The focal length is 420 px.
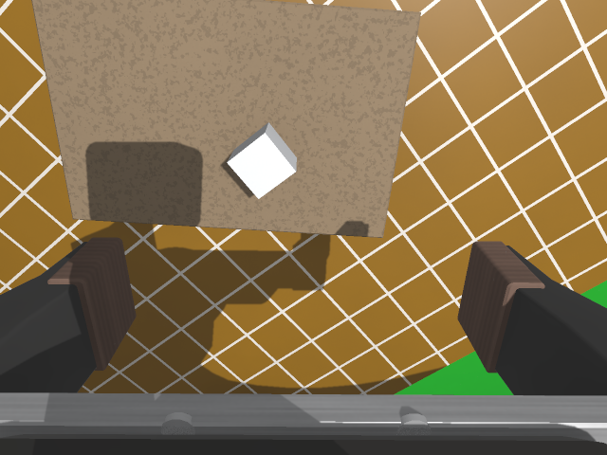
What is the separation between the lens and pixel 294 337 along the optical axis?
0.296 metres

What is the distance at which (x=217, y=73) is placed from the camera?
172 mm

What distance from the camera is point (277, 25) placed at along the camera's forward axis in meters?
0.164

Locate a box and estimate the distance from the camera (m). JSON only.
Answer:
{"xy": [212, 91], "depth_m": 0.175}

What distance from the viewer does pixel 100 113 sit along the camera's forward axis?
0.586 feet

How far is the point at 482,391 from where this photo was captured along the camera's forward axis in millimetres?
1340

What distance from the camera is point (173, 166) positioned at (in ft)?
0.619

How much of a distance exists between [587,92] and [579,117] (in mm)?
13

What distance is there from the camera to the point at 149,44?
0.547 ft

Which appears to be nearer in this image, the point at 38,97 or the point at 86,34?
the point at 86,34

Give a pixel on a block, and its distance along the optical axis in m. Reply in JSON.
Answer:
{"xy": [263, 161], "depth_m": 0.167}

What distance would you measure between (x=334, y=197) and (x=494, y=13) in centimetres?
12.3

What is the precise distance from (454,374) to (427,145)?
4.112 ft

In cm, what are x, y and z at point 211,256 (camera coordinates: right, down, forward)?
(-5.9, 1.9, 26.8)

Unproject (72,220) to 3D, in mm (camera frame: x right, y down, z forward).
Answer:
(-142, -4, 256)

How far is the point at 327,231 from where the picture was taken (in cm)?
20.3

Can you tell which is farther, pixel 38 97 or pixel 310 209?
pixel 38 97

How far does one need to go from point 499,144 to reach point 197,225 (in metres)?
0.171

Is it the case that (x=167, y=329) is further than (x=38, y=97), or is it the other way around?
(x=167, y=329)
